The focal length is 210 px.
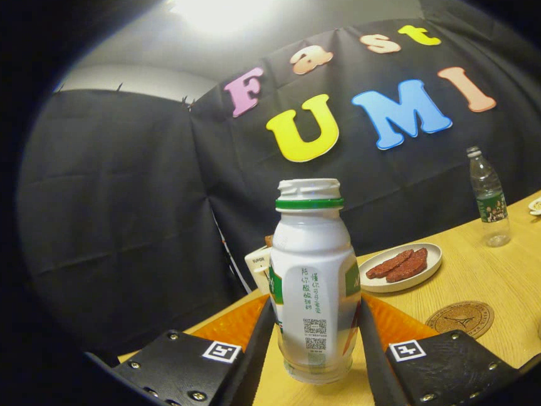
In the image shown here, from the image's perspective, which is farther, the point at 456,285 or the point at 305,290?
the point at 456,285

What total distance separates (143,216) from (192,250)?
0.28 meters

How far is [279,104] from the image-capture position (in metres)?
0.89

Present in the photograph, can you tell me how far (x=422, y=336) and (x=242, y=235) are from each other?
91.5 centimetres

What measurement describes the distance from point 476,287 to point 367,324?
0.24 meters

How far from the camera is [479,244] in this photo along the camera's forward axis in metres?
0.25

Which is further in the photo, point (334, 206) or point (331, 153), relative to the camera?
point (331, 153)

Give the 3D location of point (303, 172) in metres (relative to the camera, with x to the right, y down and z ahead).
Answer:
(0.133, -0.143, 0.830)

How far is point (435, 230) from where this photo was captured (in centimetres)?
55.4

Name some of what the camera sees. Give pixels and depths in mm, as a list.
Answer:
- cork coaster (461, 318): 113 mm
- uncapped juice bottle (313, 283): 92 mm

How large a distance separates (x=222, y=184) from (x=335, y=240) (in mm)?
941

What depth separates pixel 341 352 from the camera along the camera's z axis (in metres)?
0.09

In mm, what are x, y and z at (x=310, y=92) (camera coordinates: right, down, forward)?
(150, -589, 813)

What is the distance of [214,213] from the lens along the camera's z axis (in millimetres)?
1024

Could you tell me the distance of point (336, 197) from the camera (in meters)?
0.10

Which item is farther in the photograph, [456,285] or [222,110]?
[222,110]

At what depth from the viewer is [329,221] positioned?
9.9cm

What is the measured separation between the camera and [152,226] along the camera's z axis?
0.77m
